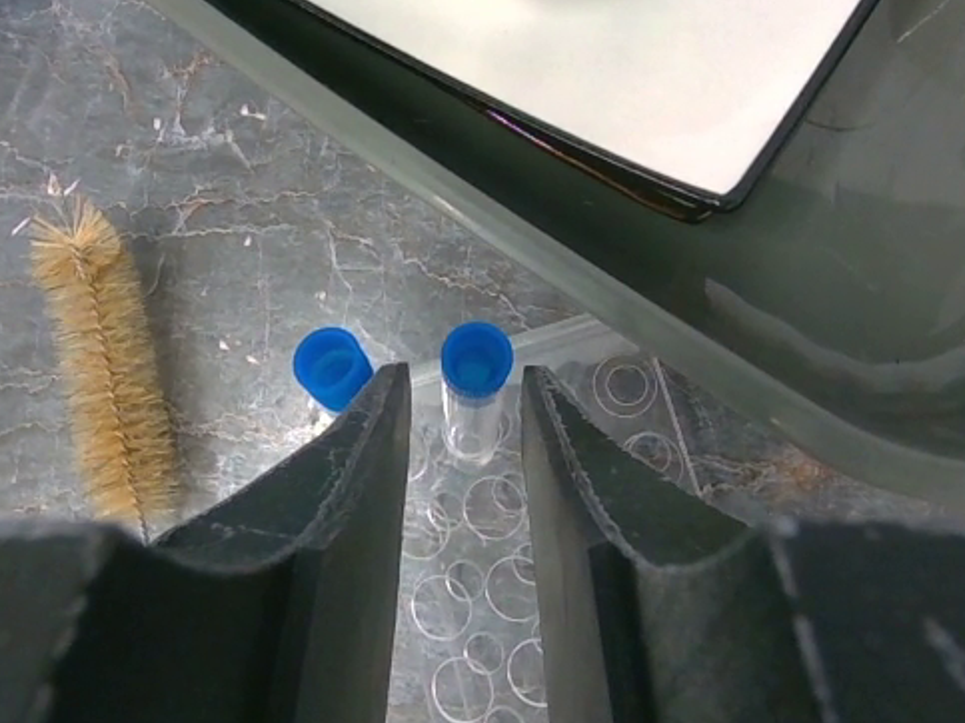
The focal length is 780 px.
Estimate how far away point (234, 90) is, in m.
0.251
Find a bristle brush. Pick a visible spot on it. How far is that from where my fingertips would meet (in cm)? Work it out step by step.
Where the fingertips would meet: at (465, 386), depth ~ 14.9 cm
Bristle brush: at (82, 264), depth ~ 22.7 cm
Forward = object depth - fingertip depth = 22.7 - 14.9 = 7.8 cm
Right of the fingertips ~ -11.3 cm
Down from the fingertips ~ -2.4 cm
Total distance = sqrt(forward**2 + right**2 + down**2) = sqrt(7.8**2 + (-11.3)**2 + (-2.4)**2) = 13.9 cm
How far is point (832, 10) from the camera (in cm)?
18.2
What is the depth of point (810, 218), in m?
0.207
